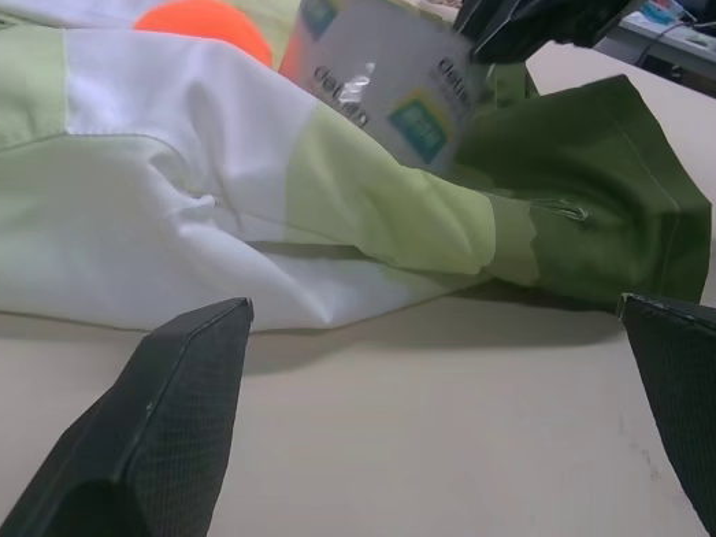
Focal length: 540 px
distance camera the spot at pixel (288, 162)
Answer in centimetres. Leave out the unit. 19.2
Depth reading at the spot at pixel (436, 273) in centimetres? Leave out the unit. 22.1
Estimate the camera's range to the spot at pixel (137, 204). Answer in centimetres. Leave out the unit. 17.3
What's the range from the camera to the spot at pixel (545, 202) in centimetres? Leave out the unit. 24.2
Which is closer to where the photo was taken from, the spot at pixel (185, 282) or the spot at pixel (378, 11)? spot at pixel (185, 282)
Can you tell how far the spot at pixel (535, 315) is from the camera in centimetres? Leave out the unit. 23.6
